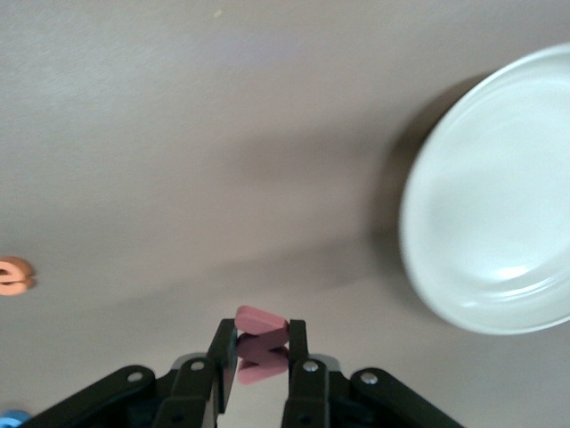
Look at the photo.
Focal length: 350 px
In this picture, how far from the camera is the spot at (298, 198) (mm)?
About 238 millimetres
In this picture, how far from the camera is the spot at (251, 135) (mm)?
About 222 millimetres
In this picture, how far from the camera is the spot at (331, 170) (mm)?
About 234 millimetres
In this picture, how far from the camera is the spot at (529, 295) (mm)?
About 269 millimetres
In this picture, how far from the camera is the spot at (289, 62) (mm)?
About 211 millimetres
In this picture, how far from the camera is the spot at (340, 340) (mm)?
About 277 millimetres
